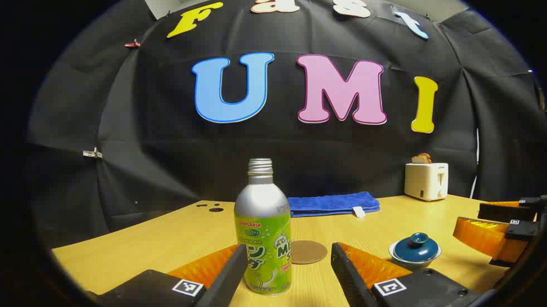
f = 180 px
**Of the spot at pixel x=175, y=141 and the coaster at pixel x=308, y=252, which is a longer way from the camera?**
The spot at pixel x=175, y=141.

**Under 50 inches from the camera, the spot at pixel x=423, y=74? (yes/no)**
Yes.

**In this picture, how far from the camera is the spot at pixel x=183, y=122?**
About 22.6 inches.

